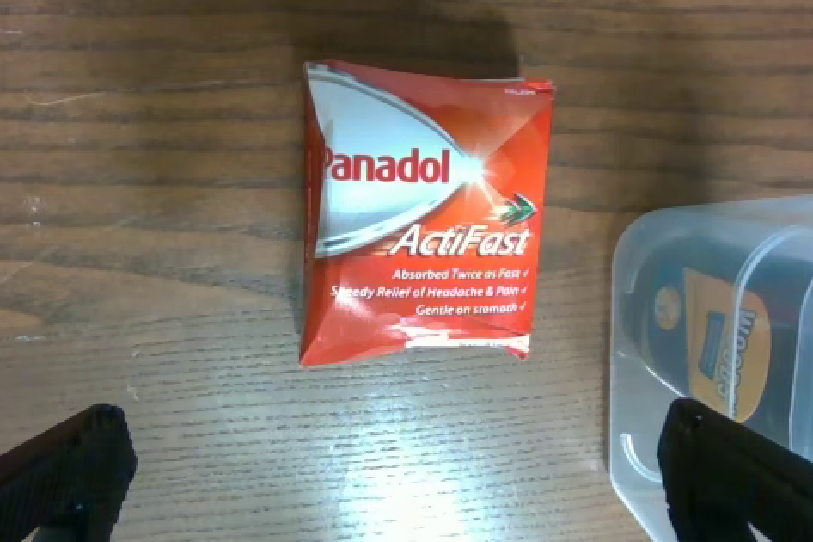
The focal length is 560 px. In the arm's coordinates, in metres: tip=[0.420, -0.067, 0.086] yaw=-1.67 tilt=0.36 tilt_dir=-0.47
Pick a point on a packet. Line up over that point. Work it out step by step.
Packet: pixel (421, 215)
Going straight down, the gripper lands at: (348, 330)
Error right in the picture ≈ 0.019 m
Error up in the picture ≈ 0.032 m
Picture right, in the arm's axes = (cos(yaw), sin(yaw)) = (cos(-1.67), sin(-1.67)) = (-0.099, -0.995)
Picture up, in the arm's axes = (-sin(yaw), cos(yaw)) = (0.995, -0.099)
Move = error right × picture right + error up × picture up = 0.019 × (-0.099, -0.995) + 0.032 × (0.995, -0.099) = (0.030, -0.022) m
New position = tip + move = (0.420, -0.067) + (0.030, -0.022) = (0.450, -0.089) m
Length of the move = √(0.030² + (-0.022)²) = 0.037 m
Lined up to begin with (within 0.02 m)? 0.037 ≥ 0.02, so no
